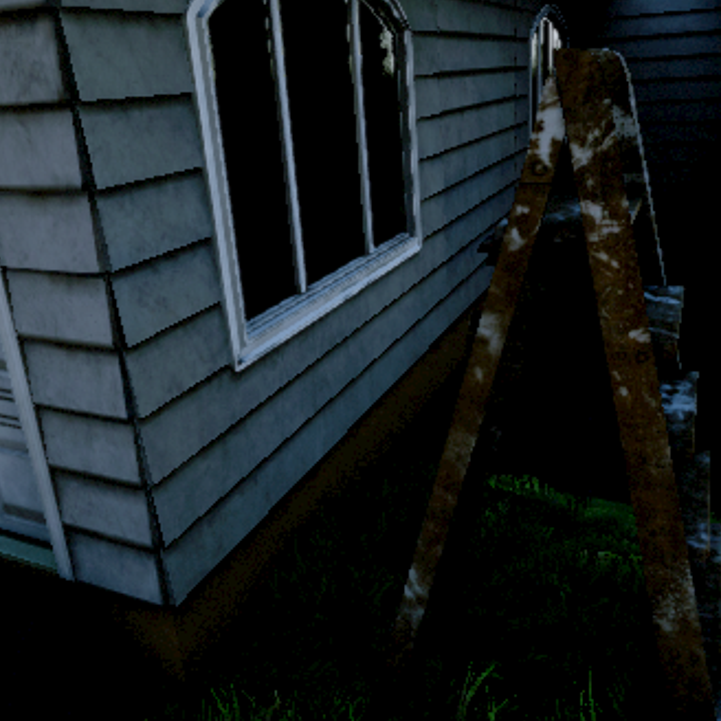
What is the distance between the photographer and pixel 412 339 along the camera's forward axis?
14.7 ft

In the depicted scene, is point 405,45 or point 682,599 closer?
point 682,599

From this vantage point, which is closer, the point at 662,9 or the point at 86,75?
the point at 86,75

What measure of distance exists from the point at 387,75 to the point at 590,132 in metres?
2.43

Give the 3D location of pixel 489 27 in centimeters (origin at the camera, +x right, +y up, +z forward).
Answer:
(101, 261, 524)

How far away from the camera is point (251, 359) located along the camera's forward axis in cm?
286

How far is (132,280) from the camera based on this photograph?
2.26m

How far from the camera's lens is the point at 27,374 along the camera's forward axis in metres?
2.48

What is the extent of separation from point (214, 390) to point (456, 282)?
111 inches

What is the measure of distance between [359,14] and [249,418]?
214cm

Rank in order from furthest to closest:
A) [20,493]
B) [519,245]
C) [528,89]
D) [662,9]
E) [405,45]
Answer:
[662,9], [528,89], [405,45], [20,493], [519,245]

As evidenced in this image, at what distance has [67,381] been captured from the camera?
2412mm

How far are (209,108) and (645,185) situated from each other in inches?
59.5

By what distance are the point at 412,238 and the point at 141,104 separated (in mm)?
2287

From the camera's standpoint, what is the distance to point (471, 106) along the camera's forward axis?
16.7 feet

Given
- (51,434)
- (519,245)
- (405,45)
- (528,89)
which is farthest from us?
(528,89)

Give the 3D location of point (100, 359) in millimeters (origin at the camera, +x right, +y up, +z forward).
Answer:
(-835, 16, 2310)

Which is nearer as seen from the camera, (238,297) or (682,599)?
(682,599)

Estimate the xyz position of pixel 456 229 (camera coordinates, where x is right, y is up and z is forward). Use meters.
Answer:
(0.70, 0.97, 5.04)

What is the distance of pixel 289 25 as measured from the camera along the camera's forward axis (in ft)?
9.64

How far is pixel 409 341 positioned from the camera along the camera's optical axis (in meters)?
4.44

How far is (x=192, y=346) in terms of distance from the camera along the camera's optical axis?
100 inches

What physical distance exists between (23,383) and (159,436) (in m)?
0.52
